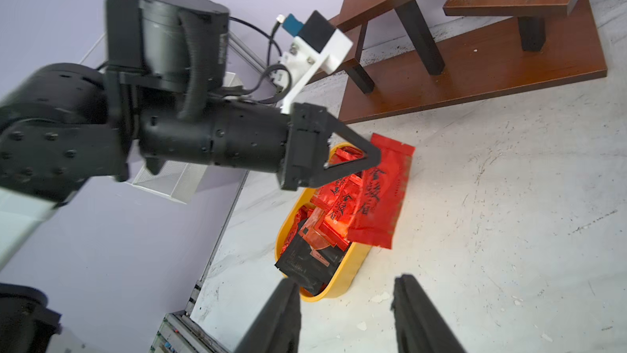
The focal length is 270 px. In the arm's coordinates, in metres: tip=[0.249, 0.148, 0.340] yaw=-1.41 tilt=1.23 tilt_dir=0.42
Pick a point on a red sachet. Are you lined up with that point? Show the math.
Red sachet: pixel (371, 229)
Going straight down, the gripper lands at: (510, 347)
Error right in the picture ≈ -0.073 m
Error up in the picture ≈ 0.087 m
Picture right, in the arm's axes = (cos(yaw), sin(yaw)) = (cos(-1.41), sin(-1.41)) = (0.160, -0.987)
Picture up, in the arm's axes = (-sin(yaw), cos(yaw)) = (0.987, 0.160)
Move = error right · picture right + error up · picture up = -0.073 · (0.160, -0.987) + 0.087 · (0.987, 0.160) = (0.074, 0.086) m
Target = tip + move = (0.249, 0.148) + (0.074, 0.086) = (0.323, 0.234) m
Length of the move = √(0.074² + 0.086²) = 0.113 m
Lined up (within 0.02 m)? 0.113 ≥ 0.02, so no
